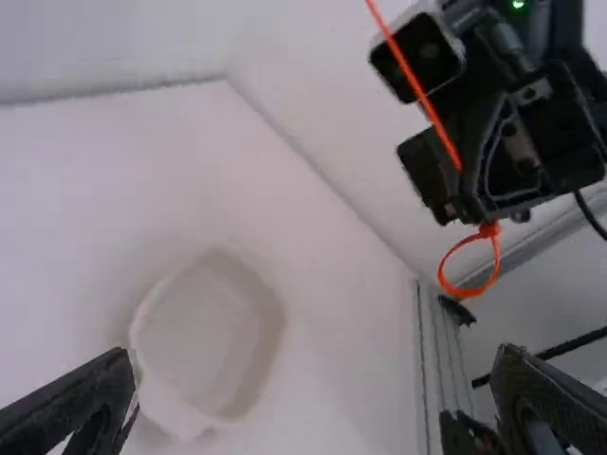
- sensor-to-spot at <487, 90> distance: 20.8 cm.
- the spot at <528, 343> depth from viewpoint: 98.5 cm.
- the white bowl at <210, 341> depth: 38.6 cm.
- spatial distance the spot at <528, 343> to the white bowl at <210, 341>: 93.2 cm.
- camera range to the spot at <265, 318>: 44.9 cm.
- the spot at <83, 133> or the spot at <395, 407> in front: The spot at <83, 133>.
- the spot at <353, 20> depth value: 77.5 cm.
